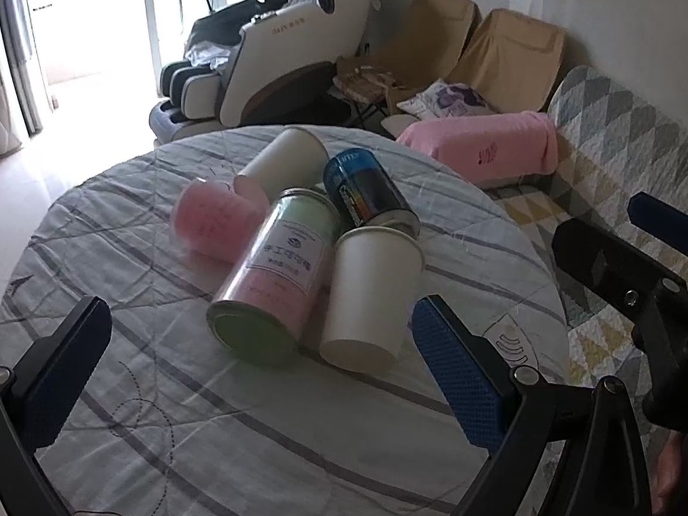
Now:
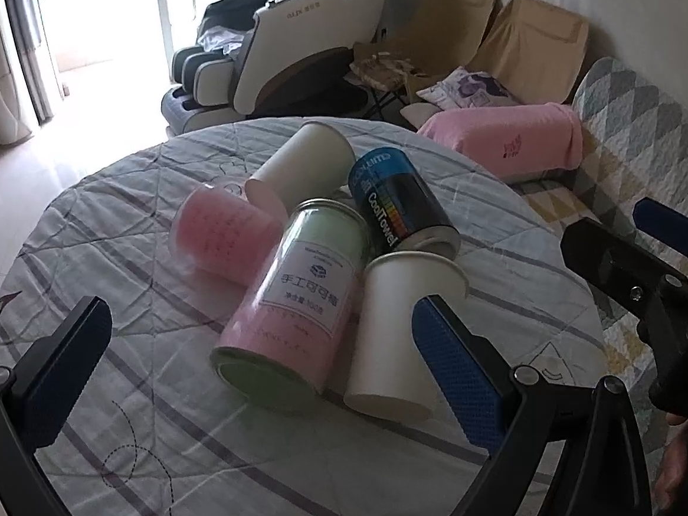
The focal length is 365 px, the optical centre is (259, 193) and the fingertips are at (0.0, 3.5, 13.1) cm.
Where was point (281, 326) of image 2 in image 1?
[264, 282]
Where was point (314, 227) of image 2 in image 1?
[291, 209]
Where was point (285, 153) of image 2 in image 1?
[267, 153]
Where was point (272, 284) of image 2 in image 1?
[256, 254]
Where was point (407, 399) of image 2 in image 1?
[372, 343]
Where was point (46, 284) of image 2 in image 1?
[56, 268]
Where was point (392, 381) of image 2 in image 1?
[359, 328]
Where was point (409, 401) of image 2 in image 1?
[374, 344]
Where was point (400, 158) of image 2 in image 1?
[368, 157]
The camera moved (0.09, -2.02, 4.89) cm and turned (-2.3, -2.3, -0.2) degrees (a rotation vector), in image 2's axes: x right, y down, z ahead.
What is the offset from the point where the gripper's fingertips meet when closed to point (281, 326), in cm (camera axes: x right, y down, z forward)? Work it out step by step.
Match in image 1: (264, 282)
Lens distortion: too large to triangulate
Depth ≈ 17.6 cm
Right of the camera ≈ 1.1 cm
Down from the camera ≈ 6.7 cm
From the fingertips = (right, down, depth) - fingertips = (1.1, 6.7, 17.6) - (0.0, 3.5, 13.1) = (1.1, 3.2, 4.5) cm
Would closing now pinch that exact spot? no
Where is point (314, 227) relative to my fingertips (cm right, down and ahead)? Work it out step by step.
Match in image 1: (291, 209)
Lens distortion: small
With the camera's turn undone = (291, 209) rotated by (2.3, 2.3, 0.2) degrees = (306, 195)
Disparity in y = 195 - 227 = -32 px
Pixels from centre = 195 - 193 = 2 px
Depth = (focal length * move down - pixels from centre * move ahead) / disparity = (365 * (-2.02) - 2 * 4.89) / (-32) = (-737.3 - 9.78) / (-32) = -747.08 / (-32) = 23.3 cm
Right of the camera = (x - centre x) * depth / focal length = (314 - 259) * 23.3 / 365 = 3.5 cm
Down from the camera = (y - centre y) * depth / focal length = (227 - 193) * 23.3 / 365 = 2.2 cm
From the fingertips = (right, down, depth) - fingertips = (3.5, 2.2, 23.3) - (0.0, 3.5, 13.1) = (3.5, -1.3, 10.2) cm
Would closing now pinch that exact spot? no
